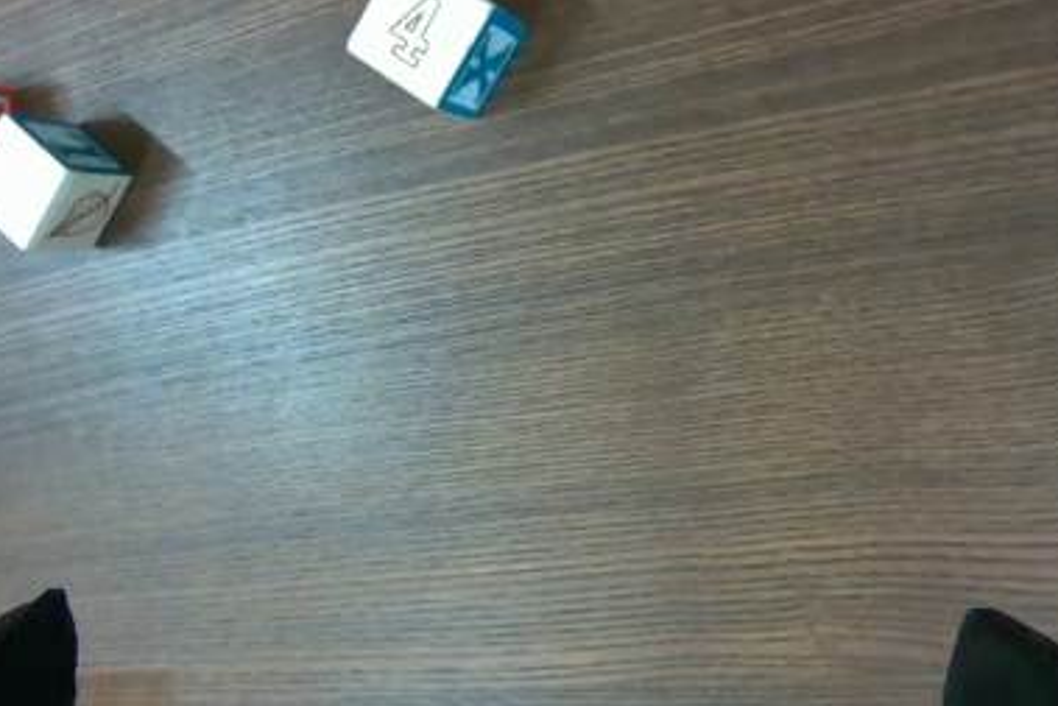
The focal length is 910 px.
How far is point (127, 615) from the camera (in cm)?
31.1
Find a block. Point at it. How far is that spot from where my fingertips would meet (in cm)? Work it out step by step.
Where the fingertips would meet: pixel (508, 650), depth ≈ 9.5 cm
Block: pixel (436, 37), depth ≈ 22.8 cm
Forward = object depth - fingertip depth = 22.8 - 9.5 = 13.3 cm
Right of the fingertips ≈ -1.8 cm
Down from the fingertips ≈ -10.6 cm
Distance = √(forward² + right² + down²) = √(13.3² + (-1.8)² + (-10.6)²) = 17.1 cm
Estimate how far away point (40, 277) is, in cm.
30.9
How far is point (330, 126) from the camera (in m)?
0.272
